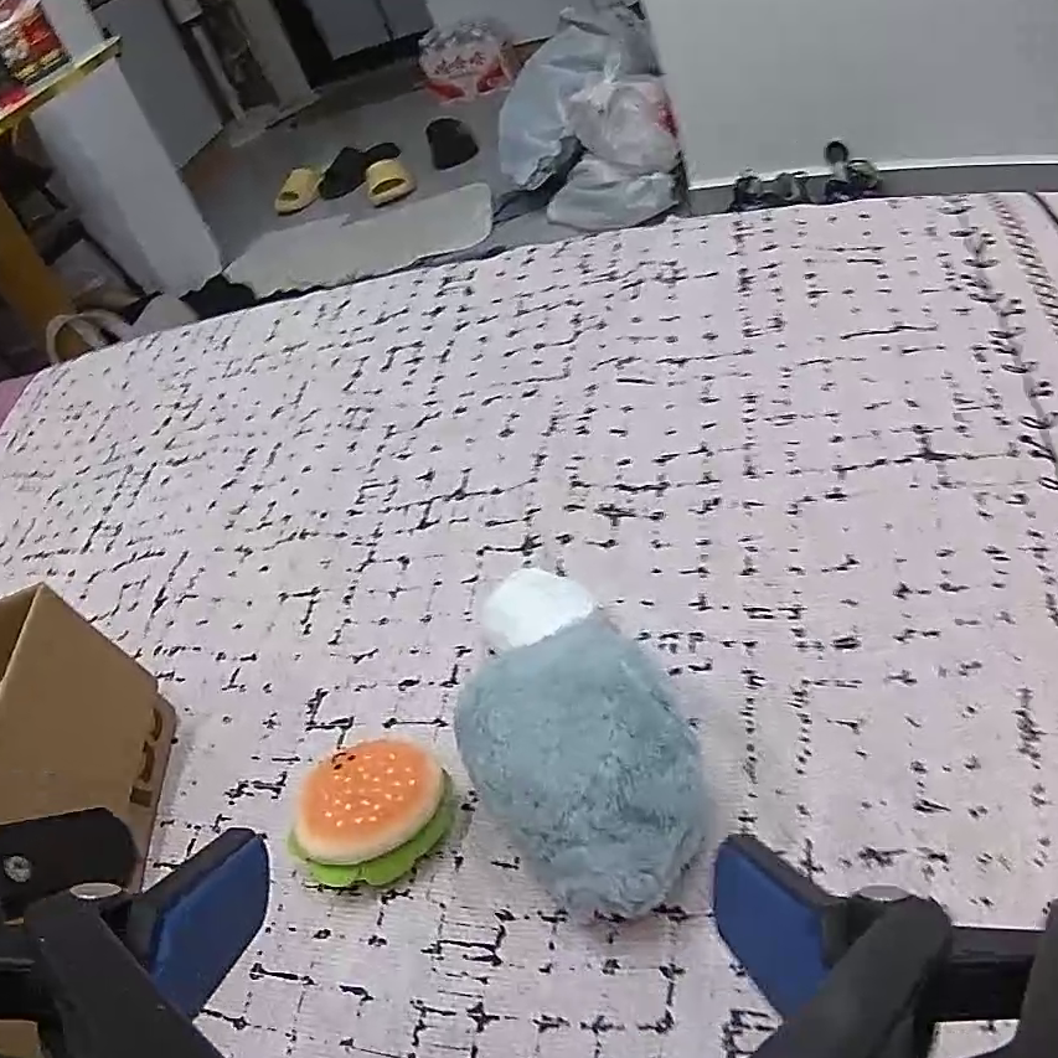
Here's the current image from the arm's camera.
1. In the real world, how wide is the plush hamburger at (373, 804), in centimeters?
6.2 cm.
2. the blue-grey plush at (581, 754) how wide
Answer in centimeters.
6.5 cm.
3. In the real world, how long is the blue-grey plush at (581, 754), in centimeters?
9.3 cm.
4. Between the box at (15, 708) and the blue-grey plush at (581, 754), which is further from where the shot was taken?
The box.
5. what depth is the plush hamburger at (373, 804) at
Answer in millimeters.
326 mm.
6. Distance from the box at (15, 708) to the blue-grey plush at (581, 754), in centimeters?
21.2 cm.
